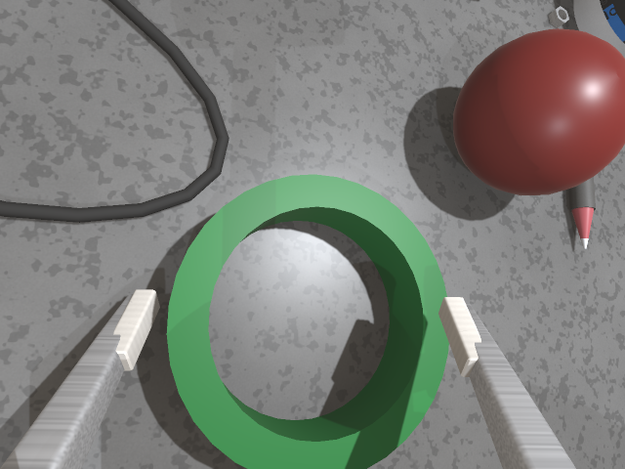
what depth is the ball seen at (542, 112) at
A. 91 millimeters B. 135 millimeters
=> B.
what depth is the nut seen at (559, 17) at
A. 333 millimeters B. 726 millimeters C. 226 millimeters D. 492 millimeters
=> C.
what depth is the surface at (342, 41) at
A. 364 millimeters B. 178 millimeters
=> B.
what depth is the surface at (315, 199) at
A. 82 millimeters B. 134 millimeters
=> B.
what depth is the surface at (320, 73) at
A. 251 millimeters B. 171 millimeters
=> B.
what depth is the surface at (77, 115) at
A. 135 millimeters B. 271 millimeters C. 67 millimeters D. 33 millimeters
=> A.
